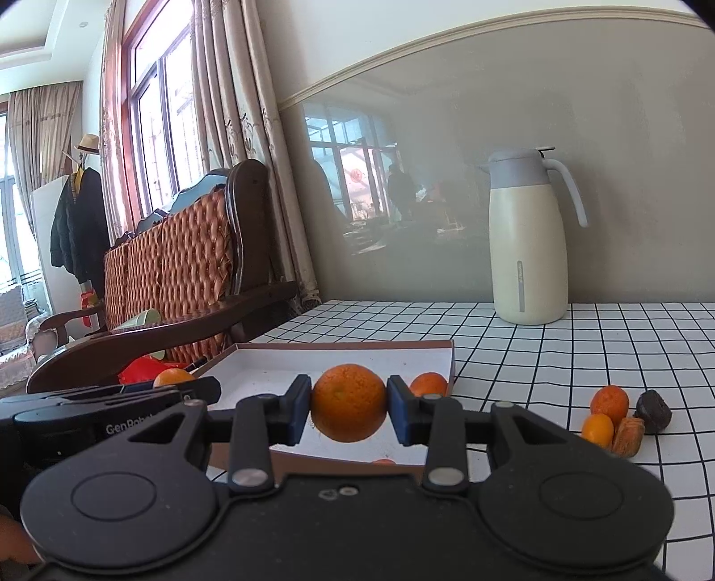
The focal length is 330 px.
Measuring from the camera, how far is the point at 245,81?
0.74m

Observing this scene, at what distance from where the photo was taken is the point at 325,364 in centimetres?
45.5

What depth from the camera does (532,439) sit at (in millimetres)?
74

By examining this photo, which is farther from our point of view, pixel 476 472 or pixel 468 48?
pixel 468 48

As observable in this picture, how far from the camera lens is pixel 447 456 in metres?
0.06

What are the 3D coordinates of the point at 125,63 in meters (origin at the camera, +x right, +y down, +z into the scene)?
(-1.592, -1.706, 1.468)

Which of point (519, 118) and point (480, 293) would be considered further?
point (480, 293)

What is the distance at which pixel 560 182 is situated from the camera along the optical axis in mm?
462

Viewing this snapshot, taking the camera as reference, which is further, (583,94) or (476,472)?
(583,94)

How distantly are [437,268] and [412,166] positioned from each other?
0.22m

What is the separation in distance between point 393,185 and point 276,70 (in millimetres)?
531

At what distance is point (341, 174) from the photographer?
0.76 metres

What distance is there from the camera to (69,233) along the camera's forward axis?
1666mm

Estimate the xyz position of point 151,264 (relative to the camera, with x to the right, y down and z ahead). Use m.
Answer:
(-0.774, -0.157, 1.126)

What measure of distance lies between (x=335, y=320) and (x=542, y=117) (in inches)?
22.72

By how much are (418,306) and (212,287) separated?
51.5 centimetres

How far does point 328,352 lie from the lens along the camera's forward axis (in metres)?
0.45

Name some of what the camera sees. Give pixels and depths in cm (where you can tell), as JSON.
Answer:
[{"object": "brown dried fruit", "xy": [628, 436]}, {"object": "cream thermos jug", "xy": [527, 242], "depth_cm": 43.9}]
